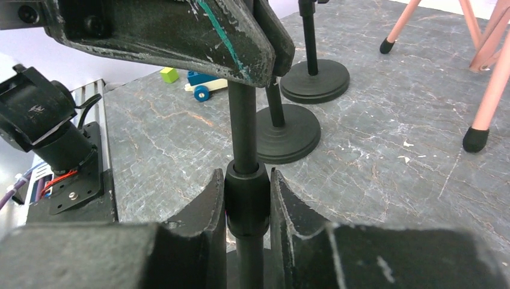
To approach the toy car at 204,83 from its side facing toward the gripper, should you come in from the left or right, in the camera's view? right
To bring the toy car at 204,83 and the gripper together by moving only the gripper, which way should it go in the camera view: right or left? left
